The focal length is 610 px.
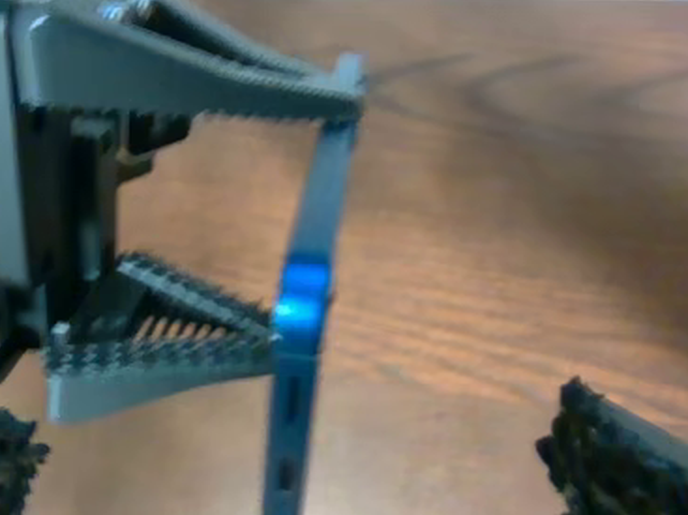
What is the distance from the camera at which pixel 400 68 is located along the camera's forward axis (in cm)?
53.6

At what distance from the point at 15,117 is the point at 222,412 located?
0.36 m

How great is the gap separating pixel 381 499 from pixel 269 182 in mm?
259

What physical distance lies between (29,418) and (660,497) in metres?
0.48

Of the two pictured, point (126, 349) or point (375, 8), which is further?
point (375, 8)

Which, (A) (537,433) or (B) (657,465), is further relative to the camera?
(A) (537,433)

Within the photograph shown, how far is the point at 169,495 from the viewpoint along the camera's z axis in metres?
0.43

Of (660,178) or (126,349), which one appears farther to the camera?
(660,178)

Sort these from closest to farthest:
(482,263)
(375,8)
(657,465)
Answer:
(657,465)
(482,263)
(375,8)

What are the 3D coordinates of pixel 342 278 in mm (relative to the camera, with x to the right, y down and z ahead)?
(-3, 16, 477)

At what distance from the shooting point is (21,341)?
0.17m

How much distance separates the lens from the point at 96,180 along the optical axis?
7.15 inches

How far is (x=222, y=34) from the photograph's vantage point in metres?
0.16

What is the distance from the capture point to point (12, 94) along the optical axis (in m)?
0.12

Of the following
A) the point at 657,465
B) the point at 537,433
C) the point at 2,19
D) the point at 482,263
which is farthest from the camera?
the point at 482,263

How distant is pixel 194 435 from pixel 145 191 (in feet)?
0.69

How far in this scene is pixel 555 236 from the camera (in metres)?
0.48

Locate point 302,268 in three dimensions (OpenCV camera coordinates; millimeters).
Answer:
(-7, 2, 93)

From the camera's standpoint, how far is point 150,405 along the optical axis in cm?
45.4

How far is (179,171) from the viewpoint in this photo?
51.8 centimetres

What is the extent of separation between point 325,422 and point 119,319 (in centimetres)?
27.7

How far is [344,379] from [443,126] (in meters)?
0.22

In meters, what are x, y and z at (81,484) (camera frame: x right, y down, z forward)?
(-0.196, 0.170, 0.438)
